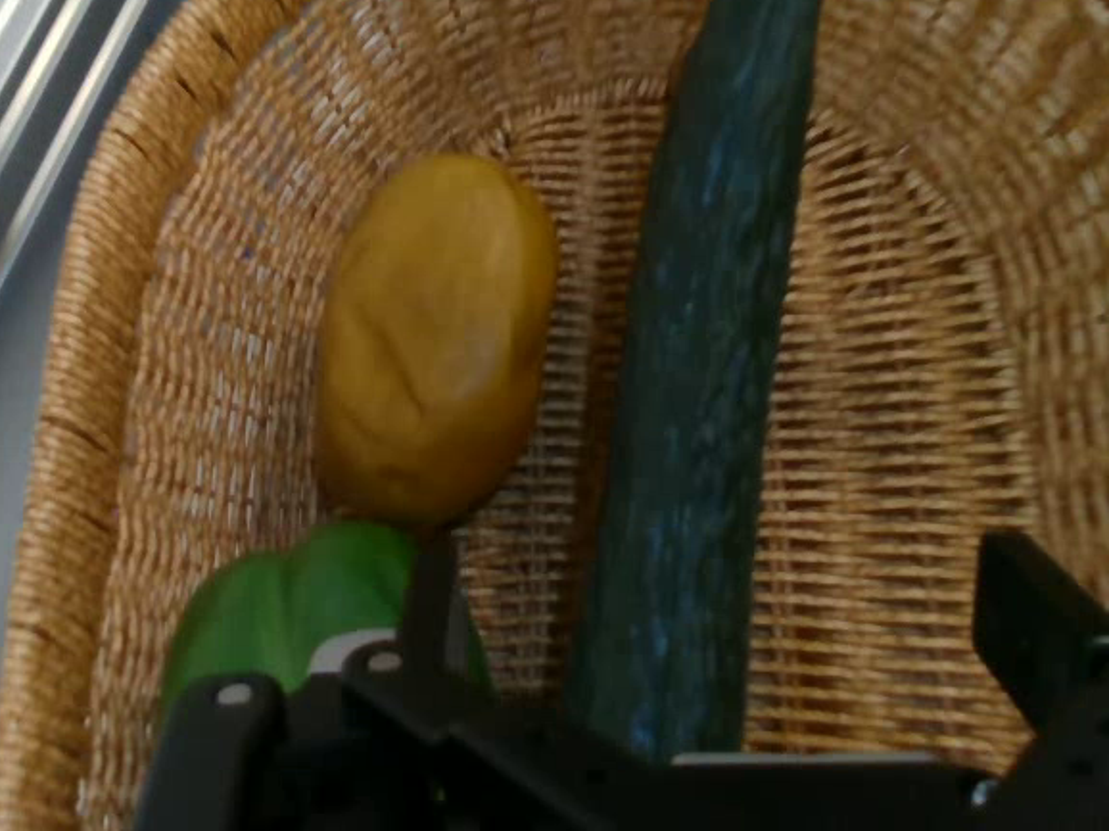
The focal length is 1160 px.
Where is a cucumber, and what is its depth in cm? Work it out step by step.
Pixel: (707, 334)
Edge pixels: (628, 320), (778, 338)
Span in pixels = √((778 − 628)² + (338 − 320)²) = 151 px
Actual span ≈ 3.2 cm
Distance = focal length × actual span / span in pixels = 1160 × 3.2 / 151 = 24.6 cm
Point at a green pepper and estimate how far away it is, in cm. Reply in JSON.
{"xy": [294, 611], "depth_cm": 23.4}
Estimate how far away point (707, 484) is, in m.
0.239
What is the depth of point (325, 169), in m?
0.325
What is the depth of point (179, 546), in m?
0.278
